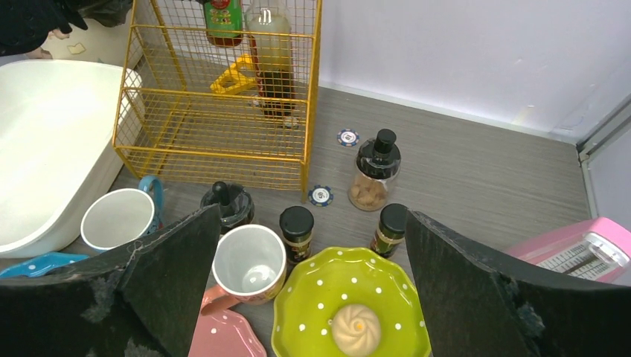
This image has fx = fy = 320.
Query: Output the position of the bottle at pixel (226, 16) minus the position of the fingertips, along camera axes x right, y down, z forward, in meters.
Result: [-0.117, -0.233, 0.274]
